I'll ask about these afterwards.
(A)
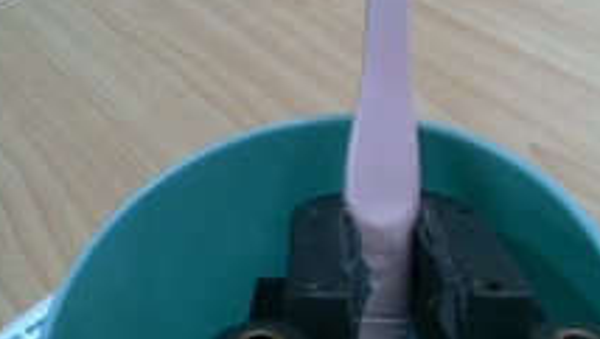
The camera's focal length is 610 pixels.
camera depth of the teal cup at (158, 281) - 11.4 cm.
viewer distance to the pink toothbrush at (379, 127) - 9.1 cm.
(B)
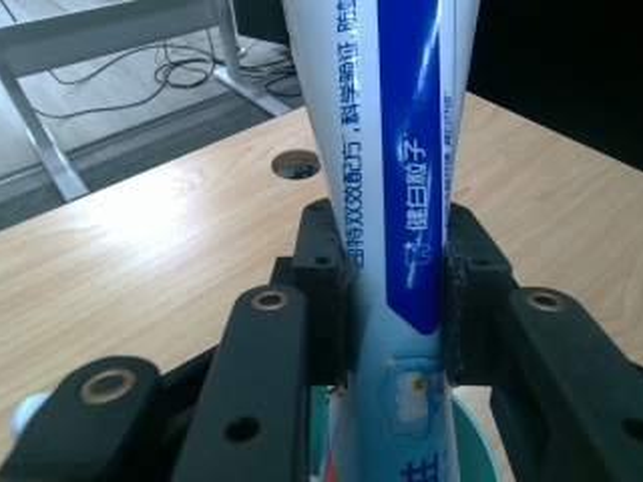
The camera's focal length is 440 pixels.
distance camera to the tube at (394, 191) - 8.4 cm.
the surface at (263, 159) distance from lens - 43.0 cm.
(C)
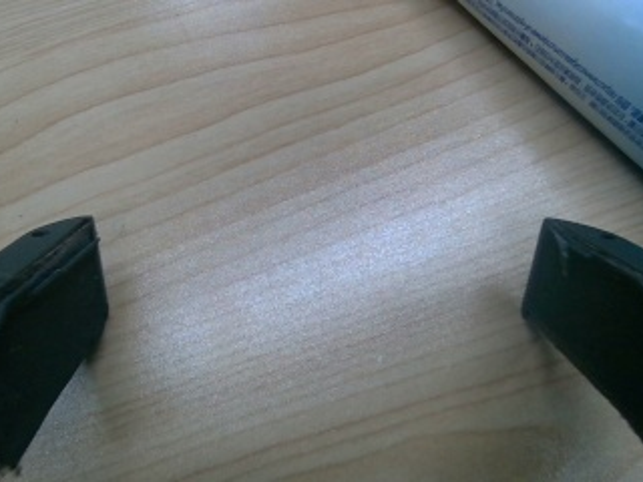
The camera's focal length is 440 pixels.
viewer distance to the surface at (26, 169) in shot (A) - 27.9 cm.
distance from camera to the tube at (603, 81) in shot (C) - 11.3 cm.
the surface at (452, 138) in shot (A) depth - 8.8 cm.
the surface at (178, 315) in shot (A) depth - 12.1 cm.
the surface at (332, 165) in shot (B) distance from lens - 8.8 cm.
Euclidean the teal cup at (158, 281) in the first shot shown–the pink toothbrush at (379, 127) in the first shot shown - 5.2 cm.
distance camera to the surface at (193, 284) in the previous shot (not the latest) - 32.5 cm.
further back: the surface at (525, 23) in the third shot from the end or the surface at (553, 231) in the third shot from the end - The surface at (525, 23) in the third shot from the end.
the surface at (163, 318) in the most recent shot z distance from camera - 9.6 cm.
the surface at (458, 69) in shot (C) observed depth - 13.1 cm.
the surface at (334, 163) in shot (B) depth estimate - 8.7 cm.
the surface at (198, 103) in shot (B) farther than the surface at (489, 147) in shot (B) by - 121.6 cm.
